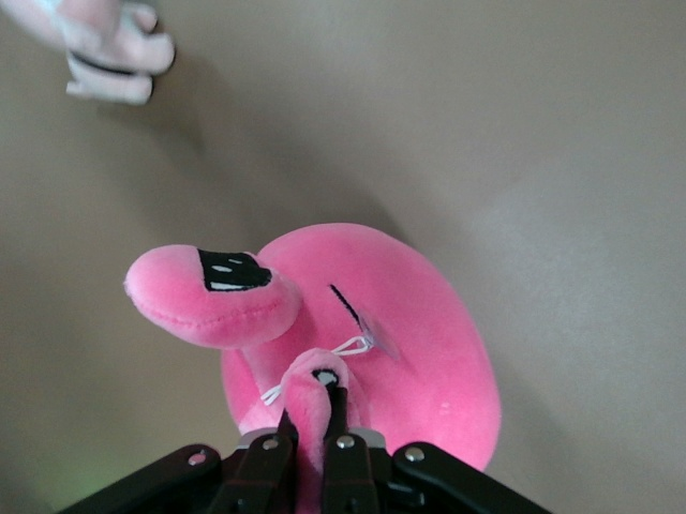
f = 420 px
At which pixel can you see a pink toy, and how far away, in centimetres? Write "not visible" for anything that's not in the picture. (x=364, y=321), 18.8 cm
